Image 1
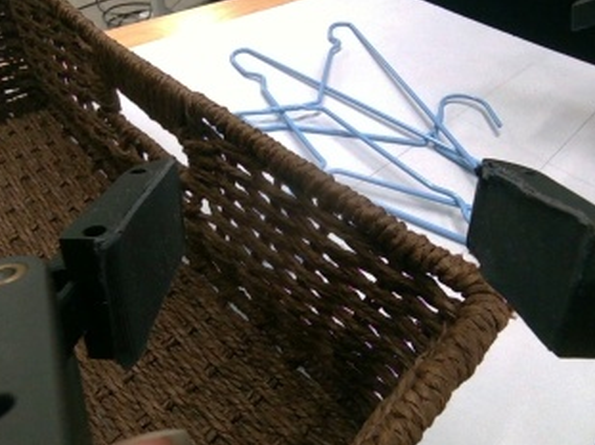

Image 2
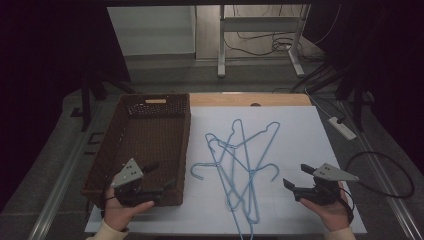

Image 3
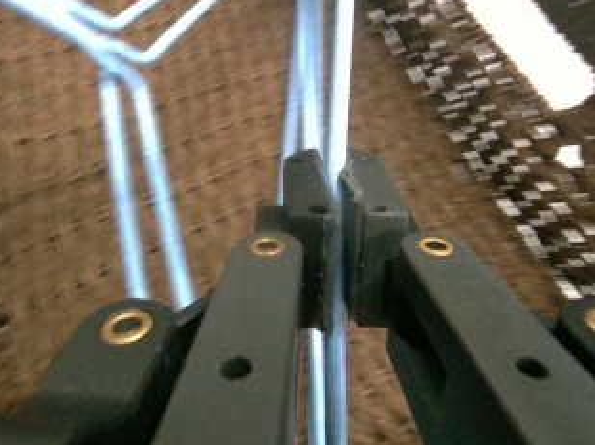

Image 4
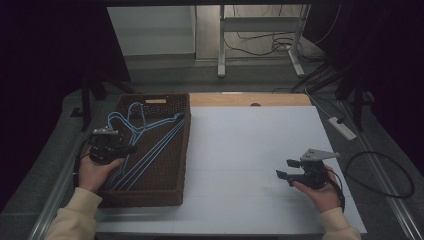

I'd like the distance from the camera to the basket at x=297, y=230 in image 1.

16.5 centimetres

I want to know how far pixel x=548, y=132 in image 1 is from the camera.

39.6 centimetres

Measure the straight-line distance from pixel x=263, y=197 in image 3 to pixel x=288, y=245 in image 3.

13.4 centimetres

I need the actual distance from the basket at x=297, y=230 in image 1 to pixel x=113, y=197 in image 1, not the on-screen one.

8.9 centimetres

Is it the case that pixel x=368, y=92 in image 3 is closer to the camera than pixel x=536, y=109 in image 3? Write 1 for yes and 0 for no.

0

